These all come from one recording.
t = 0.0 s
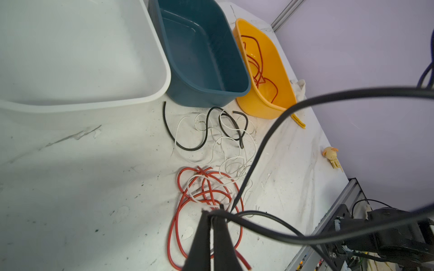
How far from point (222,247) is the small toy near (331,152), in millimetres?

approximately 568 millimeters

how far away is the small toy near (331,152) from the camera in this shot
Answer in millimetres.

approximately 491 millimeters

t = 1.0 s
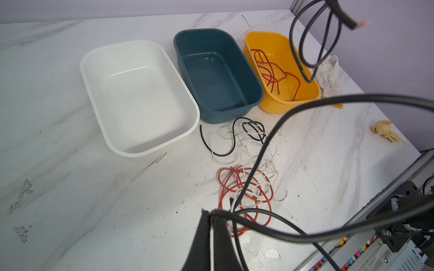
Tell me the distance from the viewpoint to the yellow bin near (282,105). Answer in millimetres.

approximately 365 millimeters

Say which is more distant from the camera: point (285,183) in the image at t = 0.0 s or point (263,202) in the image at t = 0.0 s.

point (285,183) in the image at t = 0.0 s

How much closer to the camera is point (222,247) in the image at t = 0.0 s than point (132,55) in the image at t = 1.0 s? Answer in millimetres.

287 millimeters

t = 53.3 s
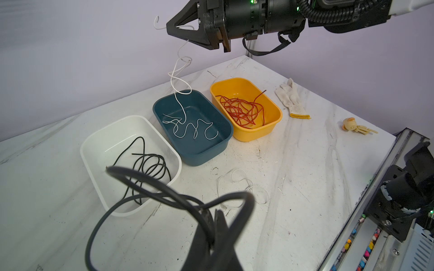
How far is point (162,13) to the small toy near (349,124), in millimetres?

approximately 718 millimeters

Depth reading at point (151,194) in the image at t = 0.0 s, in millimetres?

approximately 193 millimeters

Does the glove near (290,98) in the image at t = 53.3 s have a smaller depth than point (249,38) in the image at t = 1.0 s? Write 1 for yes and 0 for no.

0

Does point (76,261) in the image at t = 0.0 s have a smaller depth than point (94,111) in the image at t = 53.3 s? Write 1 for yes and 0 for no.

1

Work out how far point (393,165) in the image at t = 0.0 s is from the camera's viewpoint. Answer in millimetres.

approximately 515 millimeters

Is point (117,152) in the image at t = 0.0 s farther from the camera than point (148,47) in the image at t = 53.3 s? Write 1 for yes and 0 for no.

0

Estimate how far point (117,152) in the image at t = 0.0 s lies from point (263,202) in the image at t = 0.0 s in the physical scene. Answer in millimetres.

approximately 257 millimeters

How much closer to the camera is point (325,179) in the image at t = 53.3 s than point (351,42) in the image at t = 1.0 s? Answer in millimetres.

195 millimeters

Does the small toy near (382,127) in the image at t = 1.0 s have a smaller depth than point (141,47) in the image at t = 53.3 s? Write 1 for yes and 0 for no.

1

